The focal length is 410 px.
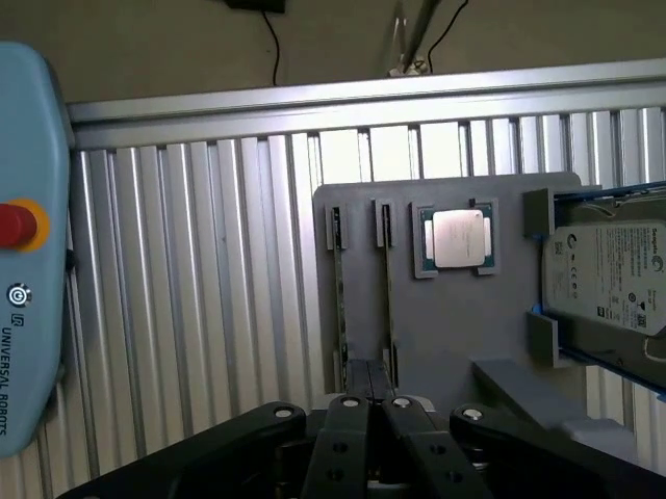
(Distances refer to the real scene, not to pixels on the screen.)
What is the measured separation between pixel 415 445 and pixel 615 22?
149.5cm

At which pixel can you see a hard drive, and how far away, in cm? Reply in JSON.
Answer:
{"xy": [608, 277], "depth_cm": 23.9}

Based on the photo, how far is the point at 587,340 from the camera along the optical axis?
263 millimetres

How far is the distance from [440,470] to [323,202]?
261mm

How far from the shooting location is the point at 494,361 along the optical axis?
12.48 inches

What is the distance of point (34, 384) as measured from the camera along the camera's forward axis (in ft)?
0.954

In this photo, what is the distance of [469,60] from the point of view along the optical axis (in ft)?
3.773

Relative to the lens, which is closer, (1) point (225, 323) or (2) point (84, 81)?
(1) point (225, 323)

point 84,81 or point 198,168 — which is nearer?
point 198,168

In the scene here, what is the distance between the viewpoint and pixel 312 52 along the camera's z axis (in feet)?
3.803

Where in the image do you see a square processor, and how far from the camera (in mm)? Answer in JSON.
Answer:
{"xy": [458, 236], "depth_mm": 305}

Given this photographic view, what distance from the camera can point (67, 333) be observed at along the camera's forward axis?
0.330 meters

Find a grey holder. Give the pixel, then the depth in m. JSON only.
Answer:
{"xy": [447, 343], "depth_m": 0.321}

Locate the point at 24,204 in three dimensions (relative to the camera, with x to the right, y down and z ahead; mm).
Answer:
(-213, -35, 281)

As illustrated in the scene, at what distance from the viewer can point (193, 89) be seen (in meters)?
1.179

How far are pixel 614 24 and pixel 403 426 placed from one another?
58.40 inches

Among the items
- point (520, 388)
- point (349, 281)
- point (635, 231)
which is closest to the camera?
point (635, 231)

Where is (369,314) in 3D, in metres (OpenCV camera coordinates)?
(0.030, 0.047, 0.321)

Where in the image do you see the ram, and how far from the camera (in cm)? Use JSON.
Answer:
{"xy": [389, 291], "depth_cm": 31.2}

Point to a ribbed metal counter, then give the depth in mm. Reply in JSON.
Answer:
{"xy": [207, 270], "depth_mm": 330}

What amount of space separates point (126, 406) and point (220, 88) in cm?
105.0

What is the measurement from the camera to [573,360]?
0.284 m
